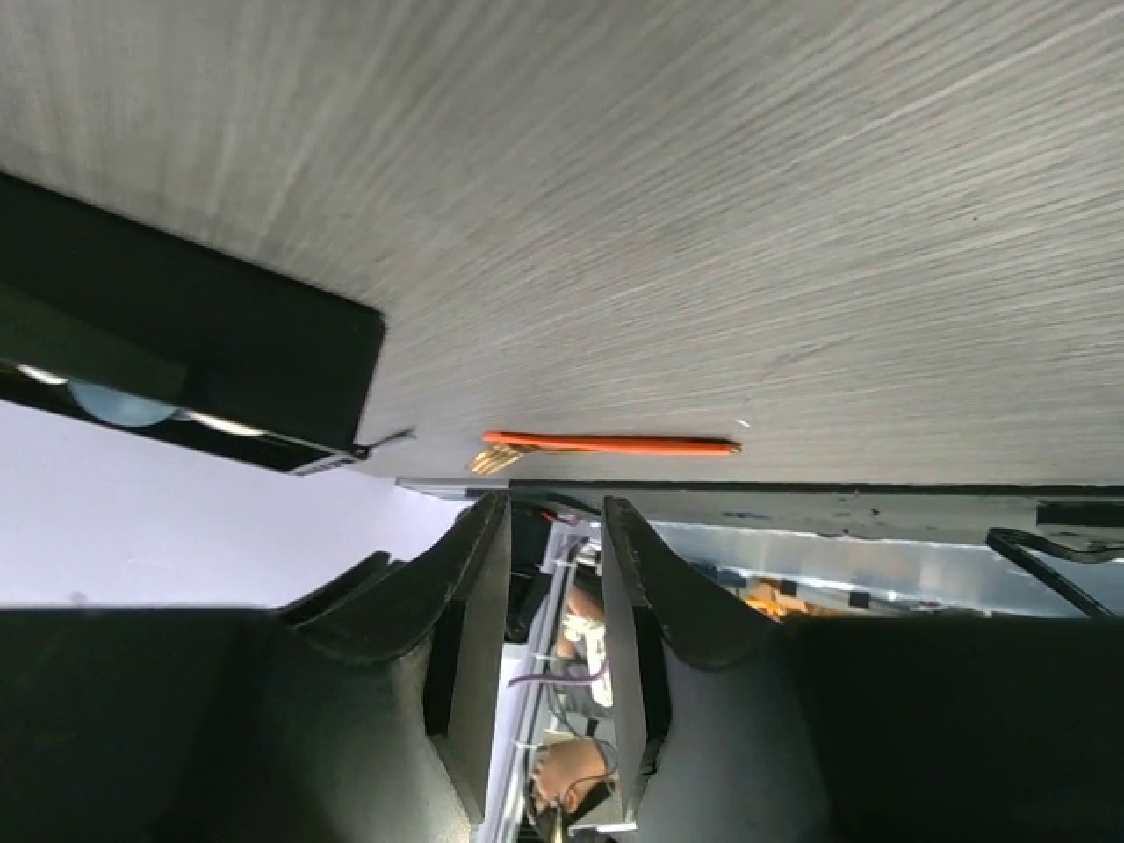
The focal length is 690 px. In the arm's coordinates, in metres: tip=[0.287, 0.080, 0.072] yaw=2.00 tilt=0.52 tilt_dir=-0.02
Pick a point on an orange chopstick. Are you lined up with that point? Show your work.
Orange chopstick: at (657, 446)
Going straight down, the gripper lands at: (618, 249)
Error right in the image ≈ 0.035 m
Error up in the image ≈ -0.185 m
Image right, in the arm's axes = (cos(yaw), sin(yaw)) = (cos(2.00), sin(2.00)) = (-0.416, 0.909)
Image up, in the arm's axes = (-sin(yaw), cos(yaw)) = (-0.909, -0.416)
Move = error right × image right + error up × image up = 0.035 × (-0.416, 0.909) + (-0.185) × (-0.909, -0.416) = (0.154, 0.109) m
Target = tip + move = (0.287, 0.080) + (0.154, 0.109) = (0.441, 0.189) m
Distance to move = √(0.154² + 0.109²) = 0.189 m
Lined up (within 0.02 m)? 0.189 ≥ 0.02, so no
